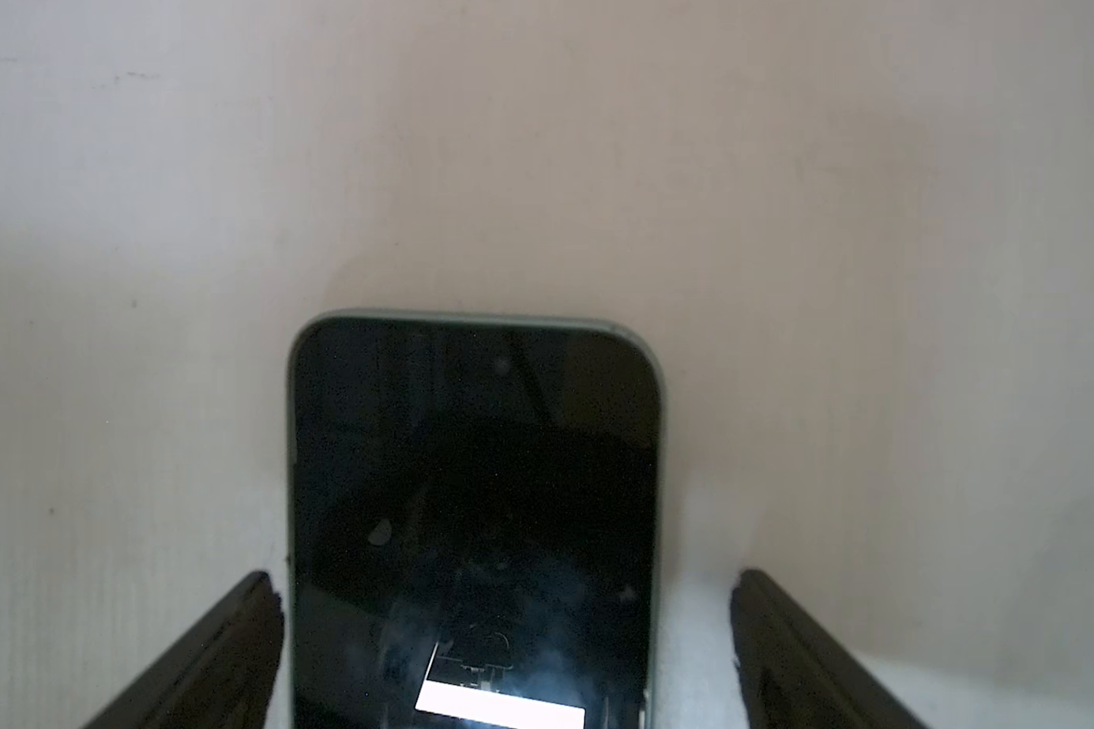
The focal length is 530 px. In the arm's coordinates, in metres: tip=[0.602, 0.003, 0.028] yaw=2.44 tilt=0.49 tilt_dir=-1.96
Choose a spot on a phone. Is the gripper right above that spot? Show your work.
Phone: at (475, 455)
Spot straight below the gripper: (507, 589)
Gap right in the picture ≈ -0.007 m
Gap up in the picture ≈ 0.023 m
Picture right, in the arm's axes = (cos(yaw), sin(yaw)) = (cos(2.44), sin(2.44)) = (-0.764, 0.645)
Picture up, in the arm's axes = (-sin(yaw), cos(yaw)) = (-0.645, -0.764)
Move = gap right × picture right + gap up × picture up = -0.007 × (-0.764, 0.645) + 0.023 × (-0.645, -0.764) = (-0.009, -0.022) m
Goal = tip + move = (0.602, 0.003) + (-0.009, -0.022) = (0.593, -0.019) m
Distance to move = √((-0.009)² + (-0.022)²) = 0.024 m
Lined up (within 0.02 m)? 0.024 ≥ 0.02, so no
